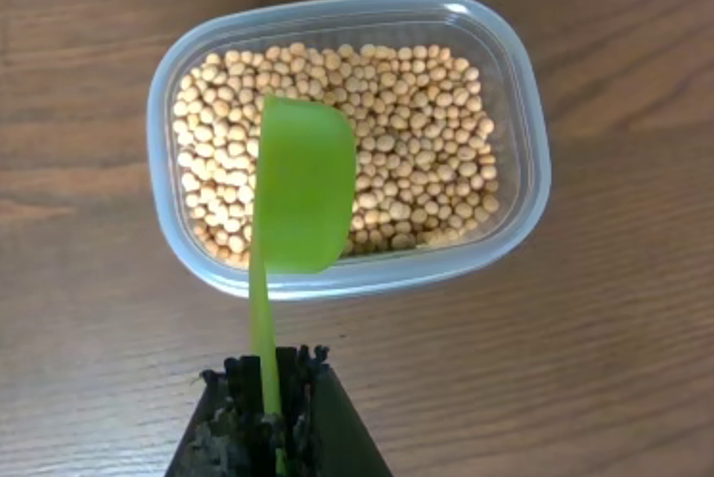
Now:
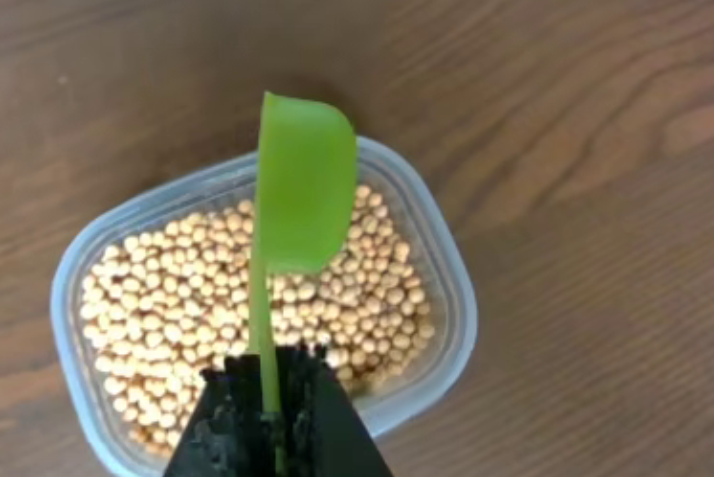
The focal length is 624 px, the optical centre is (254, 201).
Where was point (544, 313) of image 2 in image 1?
[595, 230]
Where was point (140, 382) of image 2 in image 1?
[213, 186]
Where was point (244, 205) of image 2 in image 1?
[344, 50]
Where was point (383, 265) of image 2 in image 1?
[464, 137]
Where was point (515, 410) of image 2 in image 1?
[543, 311]
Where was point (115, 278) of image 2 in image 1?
[211, 84]
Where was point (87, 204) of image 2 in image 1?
[187, 21]
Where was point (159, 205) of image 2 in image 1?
[267, 24]
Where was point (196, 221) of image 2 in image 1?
[297, 51]
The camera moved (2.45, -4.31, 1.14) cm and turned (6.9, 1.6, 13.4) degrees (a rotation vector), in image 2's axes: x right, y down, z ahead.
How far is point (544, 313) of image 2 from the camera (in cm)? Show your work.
Match in image 1: (595, 230)
Lens distortion: small
With the camera's turn undone = (595, 230) rotated by (-6.9, -1.6, -13.4) degrees = (581, 227)
Shift in y = 227 - 313 = -86 px
Pixels from centre = 227 - 201 = 26 px
Depth = (focal length × move down - pixels from centre × move ahead) / shift = (624 × (-4.31) - 26 × 1.14) / (-86) = (-2689.44 - 29.64) / (-86) = -2719.08 / (-86) = 31.6 cm
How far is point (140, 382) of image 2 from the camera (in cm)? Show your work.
Match in image 1: (213, 186)
Lens distortion: small
With the camera's turn undone = (213, 186) rotated by (-6.9, -1.6, -13.4) degrees = (202, 273)
Shift in y = 273 - 382 = -109 px
Pixels from centre = 273 - 201 = 72 px
Depth = (focal length × move down - pixels from centre × move ahead) / shift = (624 × (-4.31) - 72 × 1.14) / (-109) = (-2689.44 - 82.08) / (-109) = -2771.52 / (-109) = 25.4 cm
